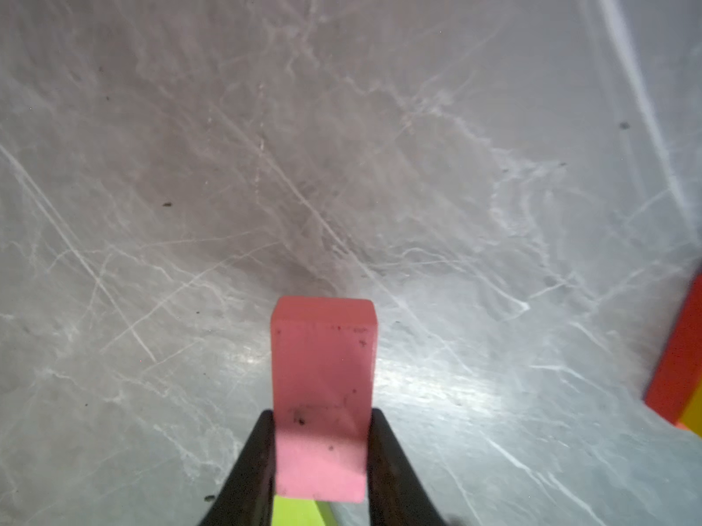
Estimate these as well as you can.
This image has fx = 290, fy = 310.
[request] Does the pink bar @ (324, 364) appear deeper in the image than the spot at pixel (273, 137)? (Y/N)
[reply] N
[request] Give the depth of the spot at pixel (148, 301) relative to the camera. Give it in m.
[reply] 0.123m
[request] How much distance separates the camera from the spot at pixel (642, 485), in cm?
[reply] 16.9cm
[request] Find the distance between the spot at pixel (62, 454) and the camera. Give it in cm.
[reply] 14.4cm
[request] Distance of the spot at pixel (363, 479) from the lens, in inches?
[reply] 3.6in
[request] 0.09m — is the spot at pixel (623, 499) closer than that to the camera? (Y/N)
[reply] N
